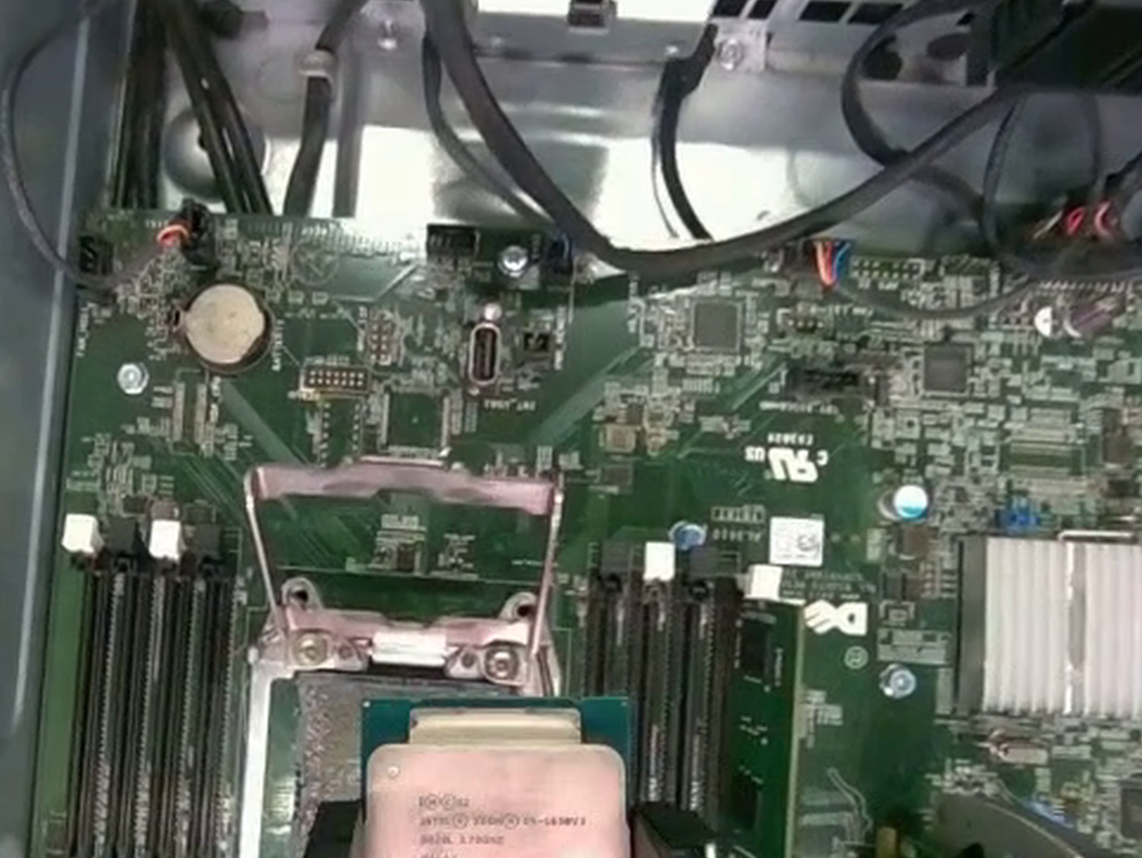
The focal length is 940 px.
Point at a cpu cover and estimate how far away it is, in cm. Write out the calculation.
Position in the image: (403, 615)
Opposite edges: (257, 555), (541, 579)
Span in the image = sqrt((541 - 257)^2 + (579 - 555)^2) = 285 px
True span: about 7.0 cm
Depth = focal length * true span / span in the image = 940 * 7.0 / 285 = 23.1 cm
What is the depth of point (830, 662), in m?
0.23
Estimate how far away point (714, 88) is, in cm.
25.4
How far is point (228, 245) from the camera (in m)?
0.24
